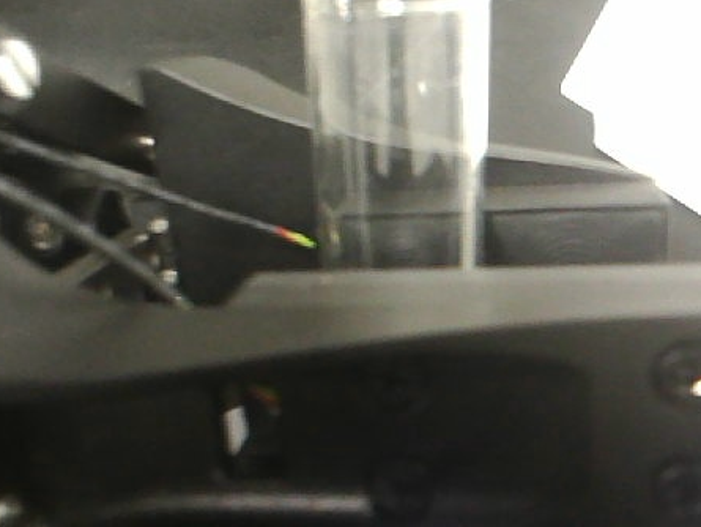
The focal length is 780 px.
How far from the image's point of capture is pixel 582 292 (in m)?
0.066

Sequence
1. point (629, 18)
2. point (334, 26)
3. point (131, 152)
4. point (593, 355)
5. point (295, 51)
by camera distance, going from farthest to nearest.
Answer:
point (295, 51), point (629, 18), point (131, 152), point (334, 26), point (593, 355)

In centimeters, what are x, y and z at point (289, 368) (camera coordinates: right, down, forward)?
(-0.5, 0.9, 6.5)

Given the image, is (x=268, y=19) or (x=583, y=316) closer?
(x=583, y=316)

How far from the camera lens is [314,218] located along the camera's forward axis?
0.119 m

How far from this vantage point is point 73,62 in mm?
650

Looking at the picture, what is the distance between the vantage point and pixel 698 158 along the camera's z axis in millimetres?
422

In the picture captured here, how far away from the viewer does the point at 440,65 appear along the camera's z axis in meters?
0.098

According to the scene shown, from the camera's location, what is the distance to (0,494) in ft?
0.234

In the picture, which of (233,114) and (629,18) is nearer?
(233,114)

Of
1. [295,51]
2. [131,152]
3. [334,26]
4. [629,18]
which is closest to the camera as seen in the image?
[334,26]

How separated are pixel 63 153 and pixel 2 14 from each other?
0.681 meters

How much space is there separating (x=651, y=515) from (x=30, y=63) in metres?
0.093

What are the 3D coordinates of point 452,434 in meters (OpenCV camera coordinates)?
(0.009, 0.015, 0.067)

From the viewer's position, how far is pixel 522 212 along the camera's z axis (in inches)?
4.28

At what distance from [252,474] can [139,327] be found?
16 millimetres

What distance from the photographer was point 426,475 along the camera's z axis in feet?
0.228

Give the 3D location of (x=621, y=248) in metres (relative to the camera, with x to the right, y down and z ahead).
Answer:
(0.040, -0.002, 0.112)

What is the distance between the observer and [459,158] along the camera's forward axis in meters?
0.103

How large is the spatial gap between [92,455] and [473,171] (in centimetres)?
6.0

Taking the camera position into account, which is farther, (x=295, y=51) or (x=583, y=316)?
(x=295, y=51)

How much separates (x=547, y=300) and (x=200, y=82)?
0.230 ft

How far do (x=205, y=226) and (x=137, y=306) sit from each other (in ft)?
0.155
